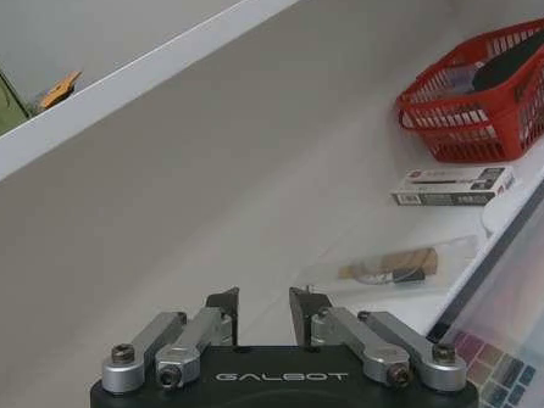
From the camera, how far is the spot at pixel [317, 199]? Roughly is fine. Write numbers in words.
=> Sixty-seven centimetres
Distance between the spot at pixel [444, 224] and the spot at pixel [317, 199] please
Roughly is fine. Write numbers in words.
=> Sixteen centimetres
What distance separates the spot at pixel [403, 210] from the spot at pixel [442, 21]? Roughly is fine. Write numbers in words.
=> Thirty-six centimetres
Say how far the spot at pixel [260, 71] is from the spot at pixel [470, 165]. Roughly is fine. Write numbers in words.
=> Thirty-four centimetres
